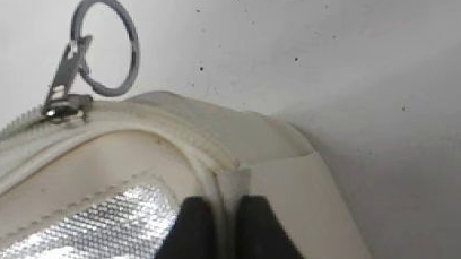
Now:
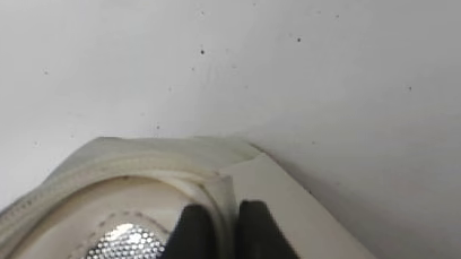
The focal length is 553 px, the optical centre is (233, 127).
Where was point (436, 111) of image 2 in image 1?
[441, 136]
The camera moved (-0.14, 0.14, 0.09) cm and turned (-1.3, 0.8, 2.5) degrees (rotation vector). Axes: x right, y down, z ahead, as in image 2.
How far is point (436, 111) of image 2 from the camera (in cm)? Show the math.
Match in image 1: (441, 136)
Lens distortion: small
Corrected for the turn = (441, 136) rotated by (1.3, -0.8, -2.5) degrees = (432, 115)
Parallax in x = 432 - 436 = -4 px, too small to triangulate
Estimated depth ~ 22.5 cm
